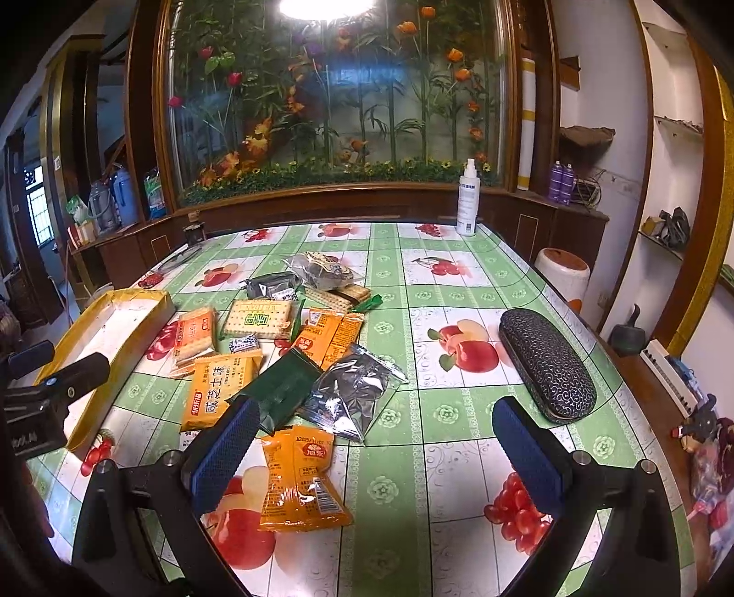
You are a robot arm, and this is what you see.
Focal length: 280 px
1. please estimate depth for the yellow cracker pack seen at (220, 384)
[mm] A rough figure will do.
238 mm
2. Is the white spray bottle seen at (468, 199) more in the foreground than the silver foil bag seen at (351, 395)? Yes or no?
no
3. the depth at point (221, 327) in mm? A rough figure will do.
340 mm
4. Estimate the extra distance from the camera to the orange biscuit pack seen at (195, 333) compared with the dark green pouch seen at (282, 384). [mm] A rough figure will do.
57 mm
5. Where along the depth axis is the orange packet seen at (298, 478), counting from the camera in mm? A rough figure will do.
167 mm
